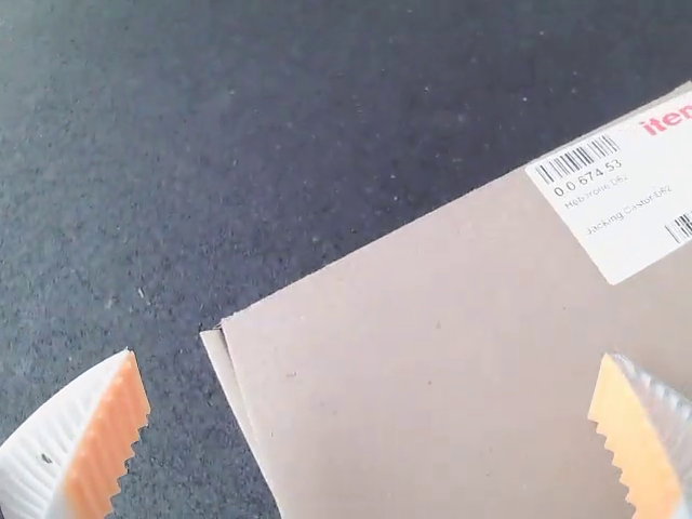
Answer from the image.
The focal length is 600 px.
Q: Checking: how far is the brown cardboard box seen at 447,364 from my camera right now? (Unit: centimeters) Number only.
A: 14.7
